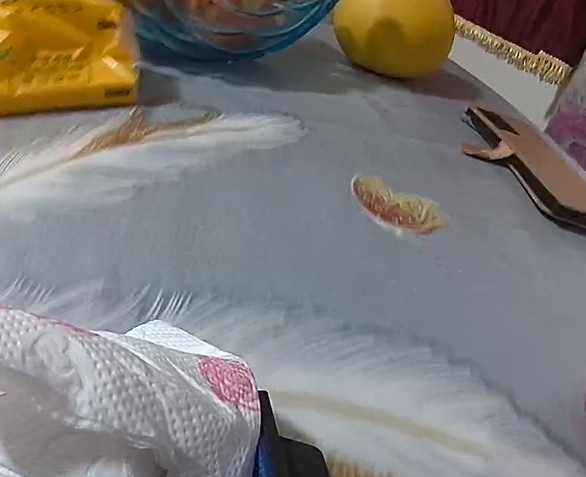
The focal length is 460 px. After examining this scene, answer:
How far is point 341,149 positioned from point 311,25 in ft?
0.494

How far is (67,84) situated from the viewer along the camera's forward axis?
0.883 feet

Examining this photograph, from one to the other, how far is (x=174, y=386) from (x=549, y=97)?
2.653 ft

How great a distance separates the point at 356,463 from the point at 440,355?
68 millimetres

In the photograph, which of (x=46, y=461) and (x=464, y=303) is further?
(x=464, y=303)

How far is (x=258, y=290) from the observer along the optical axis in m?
0.193

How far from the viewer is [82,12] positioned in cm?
26.5

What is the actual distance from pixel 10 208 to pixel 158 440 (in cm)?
17.6

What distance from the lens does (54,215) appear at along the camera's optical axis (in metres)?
0.199

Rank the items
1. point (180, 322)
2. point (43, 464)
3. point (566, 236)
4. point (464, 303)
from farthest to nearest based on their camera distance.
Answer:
point (566, 236) > point (464, 303) > point (180, 322) > point (43, 464)

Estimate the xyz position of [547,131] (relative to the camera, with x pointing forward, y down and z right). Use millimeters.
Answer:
(656, -180, 417)

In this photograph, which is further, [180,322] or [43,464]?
[180,322]

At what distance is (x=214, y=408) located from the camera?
8.6 cm

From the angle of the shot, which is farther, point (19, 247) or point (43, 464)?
point (19, 247)

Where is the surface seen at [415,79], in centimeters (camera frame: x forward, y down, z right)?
(50.0, -18.3, 14.5)

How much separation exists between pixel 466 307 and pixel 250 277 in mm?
109

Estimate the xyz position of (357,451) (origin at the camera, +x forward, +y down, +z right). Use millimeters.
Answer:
(147, 72, 25)

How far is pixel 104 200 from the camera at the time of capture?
0.710ft

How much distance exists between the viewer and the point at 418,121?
1.283ft

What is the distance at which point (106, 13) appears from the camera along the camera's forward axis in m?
0.271

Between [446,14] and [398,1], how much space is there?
55 millimetres

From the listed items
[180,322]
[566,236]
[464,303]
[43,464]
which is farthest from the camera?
[566,236]

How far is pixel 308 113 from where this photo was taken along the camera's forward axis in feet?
1.132
